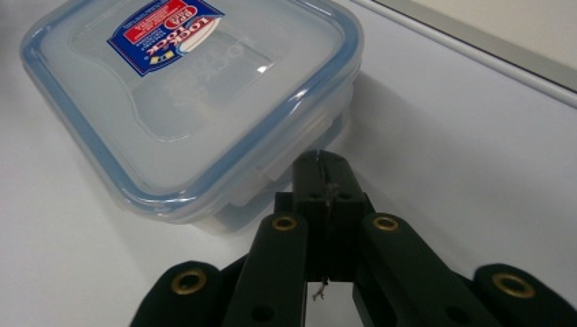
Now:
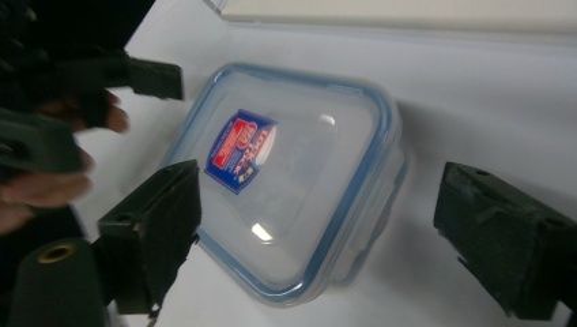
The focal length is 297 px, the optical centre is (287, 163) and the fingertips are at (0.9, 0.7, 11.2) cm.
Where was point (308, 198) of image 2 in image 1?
[231, 101]
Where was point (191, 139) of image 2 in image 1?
[103, 3]
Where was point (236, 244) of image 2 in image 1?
[115, 131]
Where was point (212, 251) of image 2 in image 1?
[77, 131]
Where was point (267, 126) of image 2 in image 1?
[210, 14]
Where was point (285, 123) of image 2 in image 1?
[233, 18]
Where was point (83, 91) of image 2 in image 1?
out of view
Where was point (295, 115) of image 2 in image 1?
[249, 13]
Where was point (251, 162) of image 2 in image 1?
[174, 46]
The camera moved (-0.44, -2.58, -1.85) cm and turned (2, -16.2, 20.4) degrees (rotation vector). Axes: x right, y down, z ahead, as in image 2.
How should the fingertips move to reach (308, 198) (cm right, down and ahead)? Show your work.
Same point in image 1: (231, 101)
Lens distortion: small
Without the rotation = (231, 101) rotated by (-2, 16.2, -20.4) degrees = (298, 121)
Parallax in y = 121 - 198 = -77 px
Pixels from centre = 121 - 163 = -42 px
Depth = (focal length * move down - pixels from centre * move ahead) / parallax = (297 * (-2.58) - (-42) * (-1.85)) / (-77) = (-766.26 - 77.7) / (-77) = -843.96 / (-77) = 11.0 cm
Right of the camera = (x - centre x) * depth / focal length = (308 - 287) * 11.0 / 297 = 0.8 cm
Down from the camera = (y - centre y) * depth / focal length = (198 - 163) * 11.0 / 297 = 1.3 cm
From the fingertips = (right, down, depth) - fingertips = (0.8, 1.3, 11.0) - (0.9, 0.7, 11.2) = (-0.1, 0.6, -0.2) cm
Between the fingers? yes
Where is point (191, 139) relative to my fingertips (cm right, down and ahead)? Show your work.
Same point in image 1: (103, 3)
Lens distortion: small
Without the rotation = (103, 3) rotated by (-2, 16.2, -20.4) degrees = (170, 86)
Parallax in y = 86 - 139 = -53 px
Pixels from centre = 86 - 163 = -77 px
Depth = (focal length * move down - pixels from centre * move ahead) / parallax = (297 * (-2.58) - (-77) * (-1.85)) / (-53) = (-766.26 - 142.45) / (-53) = -908.71 / (-53) = 17.1 cm
Right of the camera = (x - centre x) * depth / focal length = (191 - 287) * 17.1 / 297 = -5.5 cm
Down from the camera = (y - centre y) * depth / focal length = (139 - 163) * 17.1 / 297 = -1.4 cm
From the fingertips = (right, down, depth) - fingertips = (-5.5, -1.4, 17.1) - (0.9, 0.7, 11.2) = (-6.4, -2.1, 5.9) cm
Between the fingers? no
